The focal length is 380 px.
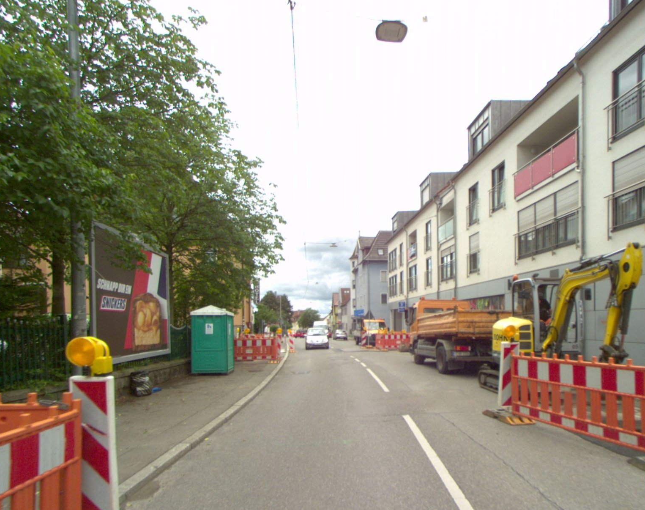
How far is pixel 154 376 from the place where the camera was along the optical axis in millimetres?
9859

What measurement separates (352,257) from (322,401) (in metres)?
56.8

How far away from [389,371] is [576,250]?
7.89 metres

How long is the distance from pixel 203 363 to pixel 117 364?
3888 mm

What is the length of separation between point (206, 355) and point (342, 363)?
672 centimetres

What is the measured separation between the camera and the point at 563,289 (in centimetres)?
661

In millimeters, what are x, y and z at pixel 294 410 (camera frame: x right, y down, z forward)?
(-556, 3110, 7412)

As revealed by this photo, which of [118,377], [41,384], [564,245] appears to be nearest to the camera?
[41,384]

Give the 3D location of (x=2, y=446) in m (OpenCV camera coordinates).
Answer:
(-2.02, 1.22, 2.48)

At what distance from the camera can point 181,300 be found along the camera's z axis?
637 inches

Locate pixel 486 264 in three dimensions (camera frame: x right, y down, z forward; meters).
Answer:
(8.72, 0.48, 19.81)

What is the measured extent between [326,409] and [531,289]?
4.92m

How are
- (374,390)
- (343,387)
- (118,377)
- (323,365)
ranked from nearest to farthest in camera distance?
1. (118,377)
2. (374,390)
3. (343,387)
4. (323,365)

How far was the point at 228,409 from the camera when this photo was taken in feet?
24.7

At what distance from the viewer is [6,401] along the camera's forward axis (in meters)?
5.48

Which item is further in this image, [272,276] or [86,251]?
[272,276]

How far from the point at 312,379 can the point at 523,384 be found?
7.79m

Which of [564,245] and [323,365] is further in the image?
[323,365]

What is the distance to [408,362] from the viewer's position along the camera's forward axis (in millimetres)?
15997

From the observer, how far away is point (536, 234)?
15.5m

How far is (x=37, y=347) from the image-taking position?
643 cm

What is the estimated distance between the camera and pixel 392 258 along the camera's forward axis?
42.7 meters

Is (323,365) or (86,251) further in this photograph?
(323,365)
